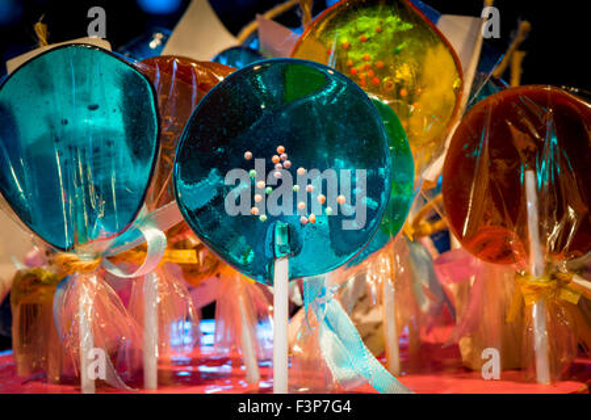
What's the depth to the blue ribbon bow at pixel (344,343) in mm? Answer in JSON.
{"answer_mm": 314}

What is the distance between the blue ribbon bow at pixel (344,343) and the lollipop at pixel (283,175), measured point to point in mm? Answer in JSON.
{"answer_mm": 62}

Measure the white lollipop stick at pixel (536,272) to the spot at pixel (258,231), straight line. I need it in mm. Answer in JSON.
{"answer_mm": 108}

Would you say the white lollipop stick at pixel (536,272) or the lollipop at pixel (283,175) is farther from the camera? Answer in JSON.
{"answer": "white lollipop stick"}

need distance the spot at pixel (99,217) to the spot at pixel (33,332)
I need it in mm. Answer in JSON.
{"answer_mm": 88}

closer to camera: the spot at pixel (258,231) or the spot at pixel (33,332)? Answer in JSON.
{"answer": "spot at pixel (258,231)"}

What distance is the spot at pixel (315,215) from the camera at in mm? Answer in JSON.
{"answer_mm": 293}

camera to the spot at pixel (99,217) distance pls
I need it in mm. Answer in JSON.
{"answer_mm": 322}

